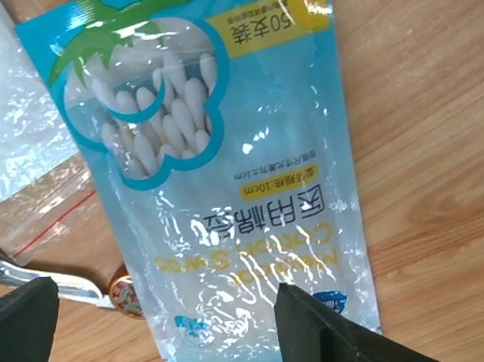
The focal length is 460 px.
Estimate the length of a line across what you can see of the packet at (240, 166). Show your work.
Actual size ≈ 8.8 cm
Edges: (112, 224), (345, 120)
Apparent size = √((345 − 112)² + (224 − 120)²) = 255 px
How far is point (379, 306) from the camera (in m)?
0.184
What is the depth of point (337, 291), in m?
0.177
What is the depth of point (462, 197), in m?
0.157
